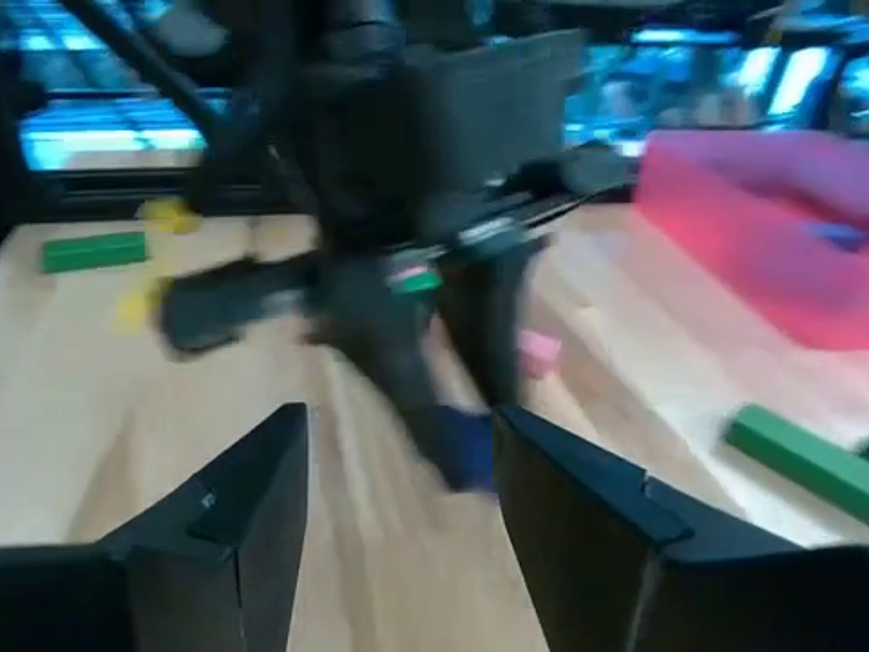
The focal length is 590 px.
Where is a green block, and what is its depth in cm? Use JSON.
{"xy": [860, 488], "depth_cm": 26.0}
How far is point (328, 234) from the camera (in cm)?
19.0
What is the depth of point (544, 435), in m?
0.091
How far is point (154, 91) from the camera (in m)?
0.448
